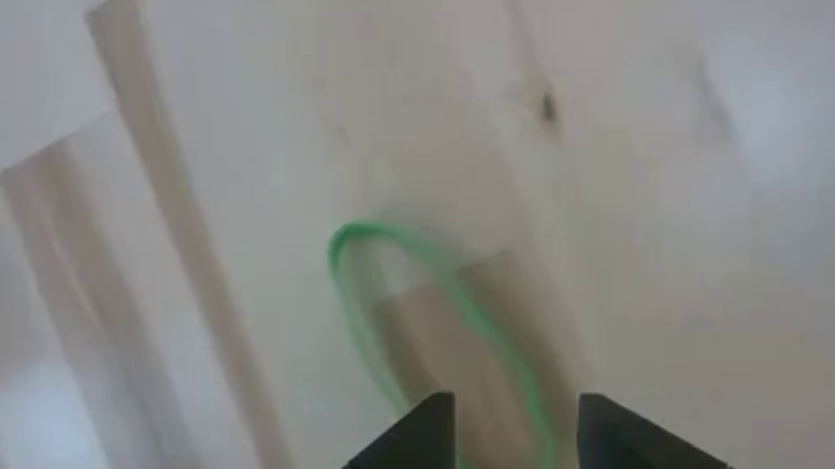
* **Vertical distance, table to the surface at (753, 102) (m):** 0.000
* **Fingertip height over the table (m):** 0.028
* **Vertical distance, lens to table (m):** 0.136
